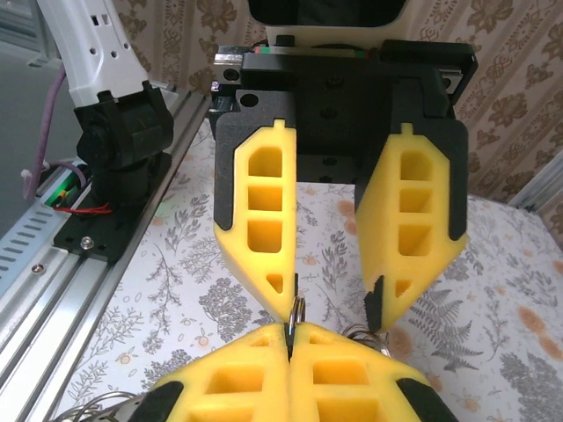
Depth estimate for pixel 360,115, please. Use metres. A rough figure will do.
Maybe 0.13m.

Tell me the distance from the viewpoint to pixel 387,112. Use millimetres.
Maybe 120mm.

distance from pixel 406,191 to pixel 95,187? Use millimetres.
389mm or so.

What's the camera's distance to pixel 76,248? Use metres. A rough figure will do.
About 0.37m from the camera.

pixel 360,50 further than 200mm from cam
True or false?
false

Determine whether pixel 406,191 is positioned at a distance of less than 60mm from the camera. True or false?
false

